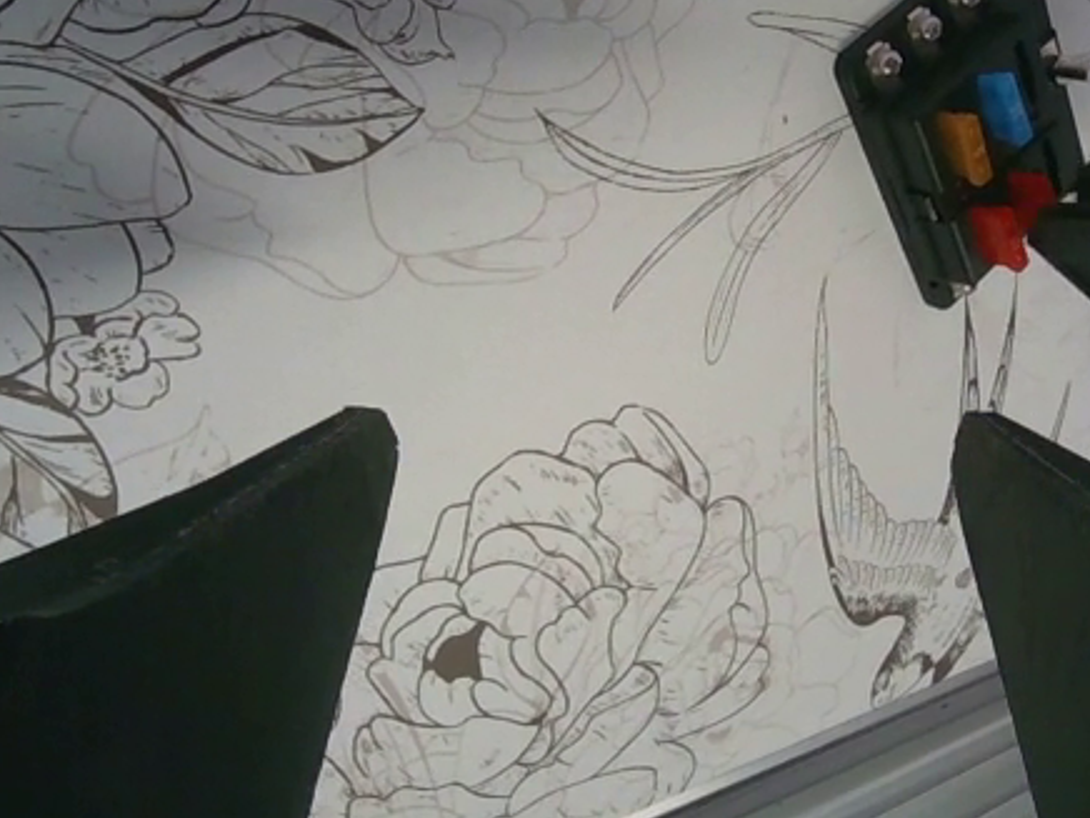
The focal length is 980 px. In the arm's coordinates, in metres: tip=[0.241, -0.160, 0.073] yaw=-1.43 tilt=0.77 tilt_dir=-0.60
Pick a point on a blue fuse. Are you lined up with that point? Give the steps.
Blue fuse: pixel (1003, 101)
Spot straight below the gripper: (465, 305)
Offset right in the image ≈ 0.129 m
Offset up in the image ≈ 0.036 m
Image right, in the arm's axes = (cos(yaw), sin(yaw)) = (cos(-1.43), sin(-1.43)) = (0.140, -0.990)
Image up, in the arm's axes = (-sin(yaw), cos(yaw)) = (0.990, 0.140)
Move = offset right × image right + offset up × image up = 0.129 × (0.140, -0.990) + 0.036 × (0.990, 0.140) = (0.054, -0.123) m
New position = tip + move = (0.241, -0.160) + (0.054, -0.123) = (0.295, -0.283) m
Distance to move = √(0.054² + (-0.123)²) = 0.134 m
Lined up (within 0.02 m)? 0.134 ≥ 0.02, so no
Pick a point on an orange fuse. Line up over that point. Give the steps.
Orange fuse: pixel (958, 131)
Spot straight below the gripper: (465, 305)
Offset right in the image ≈ 0.115 m
Offset up in the image ≈ 0.030 m
Image right, in the arm's axes = (cos(yaw), sin(yaw)) = (cos(-1.43), sin(-1.43)) = (0.140, -0.990)
Image up, in the arm's axes = (-sin(yaw), cos(yaw)) = (0.990, 0.140)
Move = offset right × image right + offset up × image up = 0.115 × (0.140, -0.990) + 0.030 × (0.990, 0.140) = (0.046, -0.110) m
New position = tip + move = (0.241, -0.160) + (0.046, -0.110) = (0.287, -0.270) m
Distance to move = √(0.046² + (-0.110)²) = 0.119 m
Lined up already (within 0.02 m)? 0.119 ≥ 0.02, so no
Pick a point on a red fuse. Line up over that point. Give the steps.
Red fuse: pixel (996, 231)
Spot straight below the gripper: (465, 305)
Offset right in the image ≈ 0.133 m
Offset up in the image ≈ 0.002 m
Image right, in the arm's axes = (cos(yaw), sin(yaw)) = (cos(-1.43), sin(-1.43)) = (0.140, -0.990)
Image up, in the arm's axes = (-sin(yaw), cos(yaw)) = (0.990, 0.140)
Move = offset right × image right + offset up × image up = 0.133 × (0.140, -0.990) + 0.002 × (0.990, 0.140) = (0.021, -0.131) m
New position = tip + move = (0.241, -0.160) + (0.021, -0.131) = (0.262, -0.291) m
Distance to move = √(0.021² + (-0.131)²) = 0.133 m
Lined up already (within 0.02 m)? 0.133 ≥ 0.02, so no
